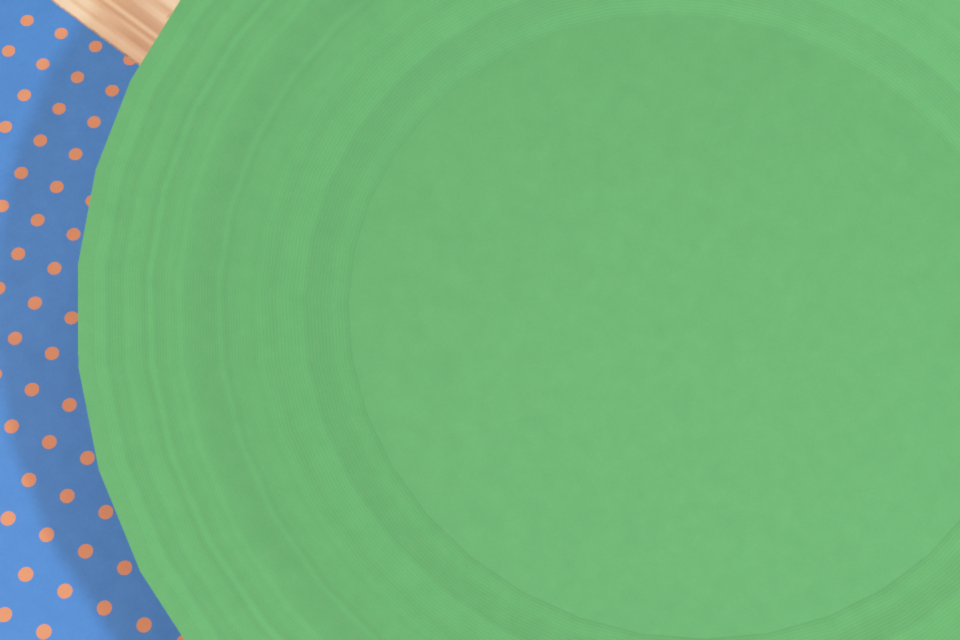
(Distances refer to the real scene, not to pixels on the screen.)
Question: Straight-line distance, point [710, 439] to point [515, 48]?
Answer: The distance from point [710, 439] to point [515, 48] is 9.5 centimeters.

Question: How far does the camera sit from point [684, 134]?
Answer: Point [684, 134] appears at a camera distance of 34.1 centimeters.

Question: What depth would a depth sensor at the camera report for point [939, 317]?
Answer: The range from the camera to point [939, 317] is 32.6 centimeters.

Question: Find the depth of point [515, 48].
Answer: The distance between the lens and point [515, 48] is 34.8 centimeters.

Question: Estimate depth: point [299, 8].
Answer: The z-distance from the camera to point [299, 8] is 33.7 centimeters.

